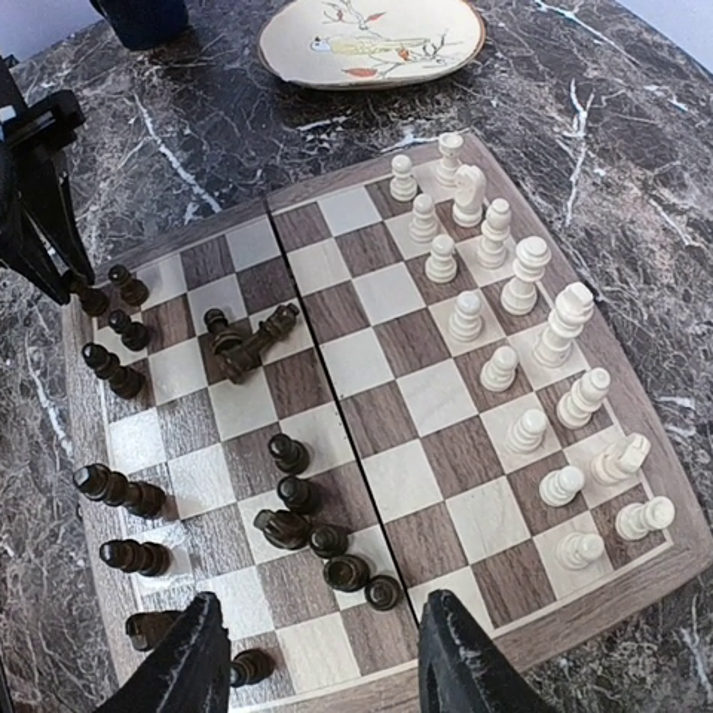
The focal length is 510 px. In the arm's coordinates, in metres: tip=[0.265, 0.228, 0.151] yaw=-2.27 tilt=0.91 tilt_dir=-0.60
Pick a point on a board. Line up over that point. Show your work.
Board: pixel (416, 471)
Spot straight below the gripper: (361, 601)
Error right in the picture: about 0.025 m
Error up in the picture: about 0.057 m
Picture right, in the arm's axes = (cos(yaw), sin(yaw)) = (cos(-2.27), sin(-2.27)) = (-0.644, -0.765)
Picture up, in the arm's axes = (-sin(yaw), cos(yaw)) = (0.765, -0.644)
Move = error right * picture right + error up * picture up = 0.025 * (-0.644, -0.765) + 0.057 * (0.765, -0.644) = (0.028, -0.056) m
Target = tip + move = (0.265, 0.228) + (0.028, -0.056) = (0.293, 0.172) m
Distance to move = sqrt(0.028^2 + (-0.056)^2) = 0.063 m
Lined up before moving (within 0.02 m)? 0.063 >= 0.02, so no
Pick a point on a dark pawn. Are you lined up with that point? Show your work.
Dark pawn: pixel (284, 528)
Spot straight below the gripper: (361, 601)
Error right in the picture: about -0.027 m
Error up in the picture: about 0.029 m
Picture right, in the arm's axes = (cos(yaw), sin(yaw)) = (cos(-2.27), sin(-2.27)) = (-0.644, -0.765)
Picture up, in the arm's axes = (-sin(yaw), cos(yaw)) = (0.765, -0.644)
Move = error right * picture right + error up * picture up = -0.027 * (-0.644, -0.765) + 0.029 * (0.765, -0.644) = (0.040, 0.002) m
Target = tip + move = (0.265, 0.228) + (0.040, 0.002) = (0.305, 0.230) m
Distance to move = sqrt(0.040^2 + 0.002^2) = 0.040 m
Lined up (within 0.02 m)? 0.040 >= 0.02, so no
